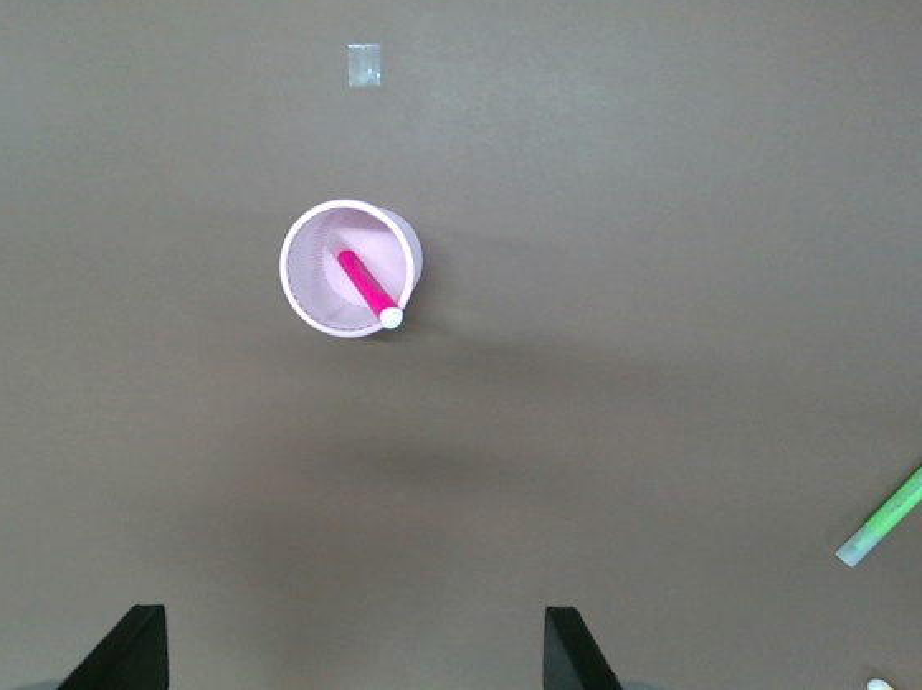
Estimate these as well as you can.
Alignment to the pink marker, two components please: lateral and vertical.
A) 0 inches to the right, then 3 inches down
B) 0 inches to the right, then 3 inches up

B) 0 inches to the right, then 3 inches up

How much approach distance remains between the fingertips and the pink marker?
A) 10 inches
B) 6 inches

A) 10 inches

